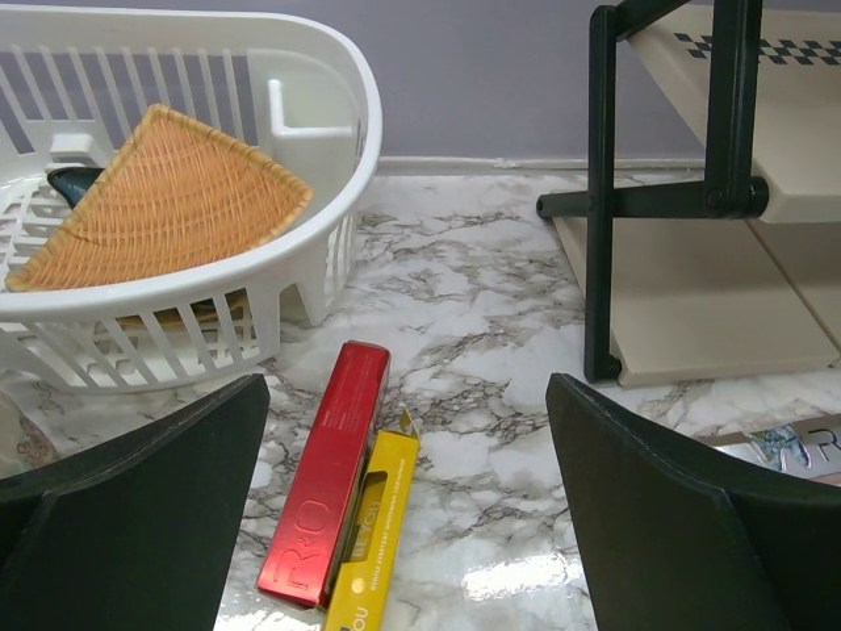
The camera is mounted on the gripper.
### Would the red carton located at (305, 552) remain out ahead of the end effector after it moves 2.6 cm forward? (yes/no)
No

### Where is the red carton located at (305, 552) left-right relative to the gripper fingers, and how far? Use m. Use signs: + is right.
-0.068

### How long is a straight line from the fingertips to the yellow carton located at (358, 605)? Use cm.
23.2

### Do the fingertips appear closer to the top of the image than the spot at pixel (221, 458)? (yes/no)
Yes

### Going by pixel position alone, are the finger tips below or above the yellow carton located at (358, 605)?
Above

